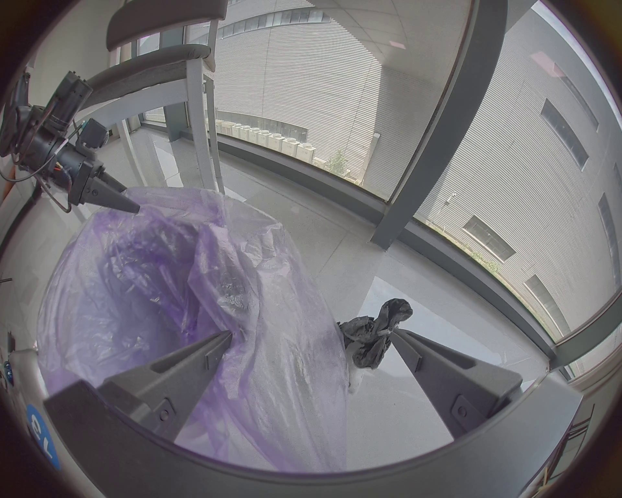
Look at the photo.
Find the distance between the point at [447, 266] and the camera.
Roughly 48.4 cm

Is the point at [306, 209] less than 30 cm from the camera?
No

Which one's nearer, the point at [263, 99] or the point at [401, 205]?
The point at [401, 205]

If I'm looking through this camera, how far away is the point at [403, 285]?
Roughly 42.9 cm

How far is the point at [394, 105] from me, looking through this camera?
Roughly 34.9 cm

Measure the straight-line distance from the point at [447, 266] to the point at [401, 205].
Roughly 31.3 cm

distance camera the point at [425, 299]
Roughly 41.3 cm

